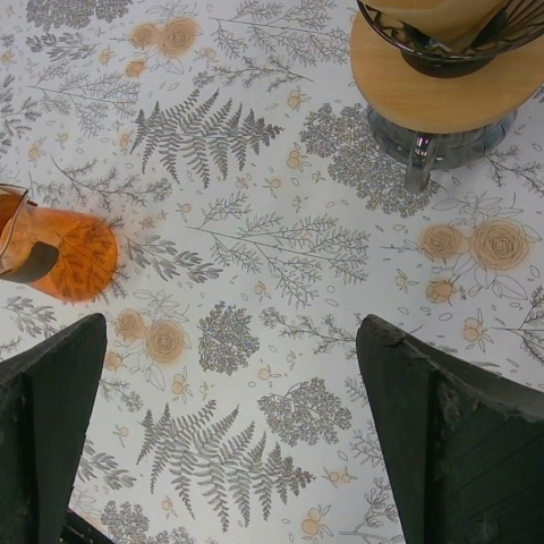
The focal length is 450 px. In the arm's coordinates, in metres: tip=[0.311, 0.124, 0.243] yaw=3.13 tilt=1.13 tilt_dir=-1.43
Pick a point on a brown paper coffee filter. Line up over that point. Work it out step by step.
Brown paper coffee filter: at (450, 22)
Where the gripper would land: (317, 351)
Gap right in the image ~ 0.093 m
Gap up in the image ~ 0.150 m
Image right, in the arm's axes = (cos(yaw), sin(yaw)) = (cos(3.13), sin(3.13)) = (-1.000, 0.012)
Image up, in the arm's axes = (-sin(yaw), cos(yaw)) = (-0.012, -1.000)
Move = gap right * image right + gap up * image up = 0.093 * (-1.000, 0.012) + 0.150 * (-0.012, -1.000) = (-0.095, -0.149) m
New position = tip + move = (0.311, 0.124) + (-0.095, -0.149) = (0.216, -0.025) m
Length of the move = sqrt((-0.095)**2 + (-0.149)**2) = 0.177 m
Already lined up (within 0.02 m)? 0.177 >= 0.02, so no
